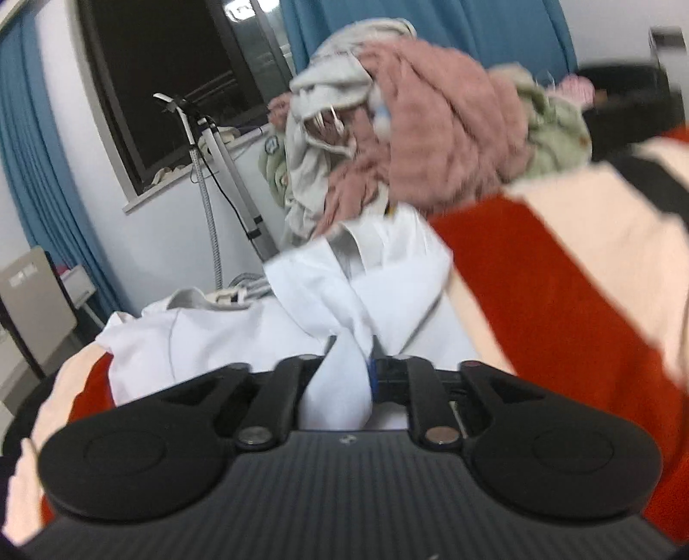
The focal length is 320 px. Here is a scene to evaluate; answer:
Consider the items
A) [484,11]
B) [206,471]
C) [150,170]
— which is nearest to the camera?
[206,471]

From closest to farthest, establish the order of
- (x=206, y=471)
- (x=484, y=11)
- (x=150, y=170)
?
1. (x=206, y=471)
2. (x=484, y=11)
3. (x=150, y=170)

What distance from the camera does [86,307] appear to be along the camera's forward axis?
2.854ft

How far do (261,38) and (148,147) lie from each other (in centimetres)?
58.2

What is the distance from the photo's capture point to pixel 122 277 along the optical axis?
1107 millimetres

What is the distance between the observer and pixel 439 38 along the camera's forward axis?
2.640 ft

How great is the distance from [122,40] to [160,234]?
850mm

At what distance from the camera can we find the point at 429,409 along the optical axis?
0.220 feet

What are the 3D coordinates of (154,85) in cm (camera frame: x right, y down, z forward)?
(-74.0, -68.5, 89.7)

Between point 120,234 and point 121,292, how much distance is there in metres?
0.257

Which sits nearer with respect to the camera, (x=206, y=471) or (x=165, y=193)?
(x=206, y=471)

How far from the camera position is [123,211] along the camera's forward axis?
39.93 inches

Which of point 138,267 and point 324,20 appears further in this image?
point 138,267

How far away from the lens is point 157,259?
43.69 inches

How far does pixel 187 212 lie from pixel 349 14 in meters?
0.895

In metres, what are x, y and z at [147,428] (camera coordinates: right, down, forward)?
(-0.043, 0.034, 0.051)

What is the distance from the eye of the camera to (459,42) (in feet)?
2.652

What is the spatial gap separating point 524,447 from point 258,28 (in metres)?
1.271

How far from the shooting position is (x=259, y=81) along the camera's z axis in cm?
96.9

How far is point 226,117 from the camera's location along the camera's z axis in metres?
1.007

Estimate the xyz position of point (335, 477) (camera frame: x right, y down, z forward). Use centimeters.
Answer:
(-0.3, 3.8, 4.9)

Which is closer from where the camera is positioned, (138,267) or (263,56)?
(263,56)

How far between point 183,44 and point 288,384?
51.60 inches
